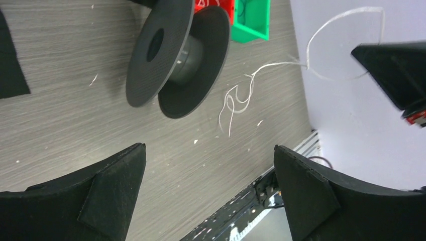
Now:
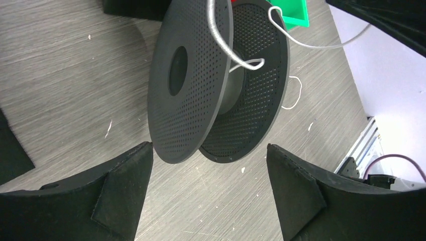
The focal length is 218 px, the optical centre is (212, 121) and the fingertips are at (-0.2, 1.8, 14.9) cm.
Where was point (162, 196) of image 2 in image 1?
[125, 143]
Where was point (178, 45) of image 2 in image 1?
[160, 27]
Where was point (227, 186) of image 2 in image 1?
[180, 150]
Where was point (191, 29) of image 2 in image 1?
[168, 17]
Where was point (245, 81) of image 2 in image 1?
[201, 63]
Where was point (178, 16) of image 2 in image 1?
[164, 6]
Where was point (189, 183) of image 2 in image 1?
[149, 139]
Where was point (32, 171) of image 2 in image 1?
[28, 96]
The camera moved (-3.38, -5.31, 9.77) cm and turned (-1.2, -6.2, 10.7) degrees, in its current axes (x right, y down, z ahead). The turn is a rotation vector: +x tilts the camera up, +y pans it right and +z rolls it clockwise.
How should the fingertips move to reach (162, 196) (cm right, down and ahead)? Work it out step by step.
Same point in image 1: (125, 143)
Lens distortion: small
Corrected for the turn = (125, 143) rotated by (1.2, 6.2, -10.7) degrees = (156, 151)
Disparity in y = 151 - 196 = -45 px
Pixels from centre = 151 - 121 = 30 px
Depth = (focal length × move down - pixels from centre × move ahead) / disparity = (218 × (-5.31) - 30 × 9.77) / (-45) = (-1157.58 - 293.1) / (-45) = -1450.68 / (-45) = 32.2 cm
Right of the camera = (x - centre x) × depth / focal length = (162 - 212) × 32.2 / 218 = -7.4 cm
Down from the camera = (y - centre y) × depth / focal length = (196 - 121) × 32.2 / 218 = 11.1 cm
Offset = (right, down, depth) - fingertips = (-7.4, 11.1, 32.2) - (-0.2, 1.8, 14.9) = (-7.2, 9.3, 17.3) cm
Would the fingertips close on that exact spot? no
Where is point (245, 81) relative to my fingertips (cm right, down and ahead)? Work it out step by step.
Same point in image 1: (201, 63)
Lens distortion: small
Corrected for the turn = (201, 63) rotated by (1.2, 6.2, -10.7) degrees = (213, 59)
Disparity in x = 213 - 245 = -32 px
Pixels from centre = 213 - 212 = 1 px
Depth = (focal length × move right - pixels from centre × move ahead) / disparity = (218 × (-3.38) - 1 × 9.77) / (-32) = (-736.84 - 9.77) / (-32) = -746.61 / (-32) = 23.3 cm
Right of the camera = (x - centre x) × depth / focal length = (245 - 212) × 23.3 / 218 = 3.5 cm
Down from the camera = (y - centre y) × depth / focal length = (81 - 121) × 23.3 / 218 = -4.3 cm
Offset = (right, down, depth) - fingertips = (3.5, -4.3, 23.3) - (-0.2, 1.8, 14.9) = (3.7, -6.1, 8.4) cm
Would the fingertips close on that exact spot? no
